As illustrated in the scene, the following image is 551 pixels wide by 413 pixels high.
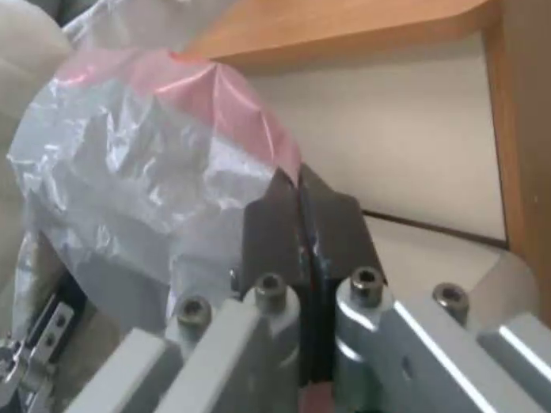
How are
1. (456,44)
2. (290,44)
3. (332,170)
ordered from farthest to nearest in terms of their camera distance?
(332,170), (290,44), (456,44)

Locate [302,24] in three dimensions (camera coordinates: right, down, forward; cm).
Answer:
(2.6, -13.2, 36.4)

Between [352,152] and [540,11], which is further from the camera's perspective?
[352,152]

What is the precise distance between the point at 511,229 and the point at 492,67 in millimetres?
112

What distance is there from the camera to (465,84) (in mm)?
275

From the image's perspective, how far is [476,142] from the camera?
11.59 inches

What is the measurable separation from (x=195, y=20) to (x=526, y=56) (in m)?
0.466

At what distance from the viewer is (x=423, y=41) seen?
255 mm

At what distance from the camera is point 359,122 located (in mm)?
360

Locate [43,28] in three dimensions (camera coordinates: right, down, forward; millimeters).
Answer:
(-259, -149, 409)

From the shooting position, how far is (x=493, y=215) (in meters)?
0.320

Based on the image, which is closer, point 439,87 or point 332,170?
point 439,87

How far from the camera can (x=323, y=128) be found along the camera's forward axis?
0.395 m

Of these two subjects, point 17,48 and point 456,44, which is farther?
point 17,48

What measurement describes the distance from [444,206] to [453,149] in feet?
0.171

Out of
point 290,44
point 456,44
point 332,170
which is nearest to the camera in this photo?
point 456,44

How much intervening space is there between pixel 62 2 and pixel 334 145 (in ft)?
1.702

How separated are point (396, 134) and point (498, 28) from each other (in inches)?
4.27

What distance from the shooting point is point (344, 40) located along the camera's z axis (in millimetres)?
299

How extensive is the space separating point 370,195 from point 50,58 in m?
0.359

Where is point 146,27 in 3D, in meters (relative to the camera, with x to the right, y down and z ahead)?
(-0.194, -0.202, 0.558)

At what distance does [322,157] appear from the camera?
420mm

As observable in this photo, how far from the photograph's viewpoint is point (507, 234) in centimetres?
32.3
